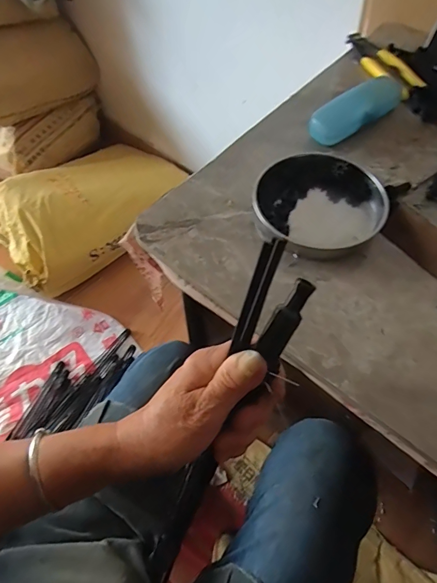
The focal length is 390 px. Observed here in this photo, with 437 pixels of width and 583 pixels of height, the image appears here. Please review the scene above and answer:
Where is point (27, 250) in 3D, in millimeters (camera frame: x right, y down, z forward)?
(-574, -122, 1182)

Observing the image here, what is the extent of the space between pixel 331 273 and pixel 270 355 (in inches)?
7.21

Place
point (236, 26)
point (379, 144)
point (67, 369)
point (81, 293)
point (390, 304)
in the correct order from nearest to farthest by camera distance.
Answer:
point (390, 304) → point (379, 144) → point (67, 369) → point (81, 293) → point (236, 26)

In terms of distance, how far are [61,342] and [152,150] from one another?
0.820m

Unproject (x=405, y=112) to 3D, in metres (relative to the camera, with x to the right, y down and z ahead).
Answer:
(0.262, -0.250, 0.551)

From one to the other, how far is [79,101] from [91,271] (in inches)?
28.07

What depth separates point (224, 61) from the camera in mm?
1698

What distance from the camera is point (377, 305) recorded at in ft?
1.277

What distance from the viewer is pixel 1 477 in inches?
10.38

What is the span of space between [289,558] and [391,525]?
28.51 inches

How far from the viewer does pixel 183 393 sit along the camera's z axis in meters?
0.256

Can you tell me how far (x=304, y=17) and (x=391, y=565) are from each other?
2.006 meters

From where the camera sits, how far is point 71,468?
0.878 feet

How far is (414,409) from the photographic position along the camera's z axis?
33.0 centimetres

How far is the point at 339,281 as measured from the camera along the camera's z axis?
1.326ft

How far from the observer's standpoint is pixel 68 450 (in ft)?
0.876

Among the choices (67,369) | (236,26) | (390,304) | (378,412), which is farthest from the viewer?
(236,26)

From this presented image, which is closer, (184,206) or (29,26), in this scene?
(184,206)

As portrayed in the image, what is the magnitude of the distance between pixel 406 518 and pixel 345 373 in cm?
86.0

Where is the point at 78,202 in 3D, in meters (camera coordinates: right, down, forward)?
(-0.449, -0.286, 1.265)

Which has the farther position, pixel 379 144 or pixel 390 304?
pixel 379 144

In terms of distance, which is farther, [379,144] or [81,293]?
[81,293]

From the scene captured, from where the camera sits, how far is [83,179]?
132.0cm
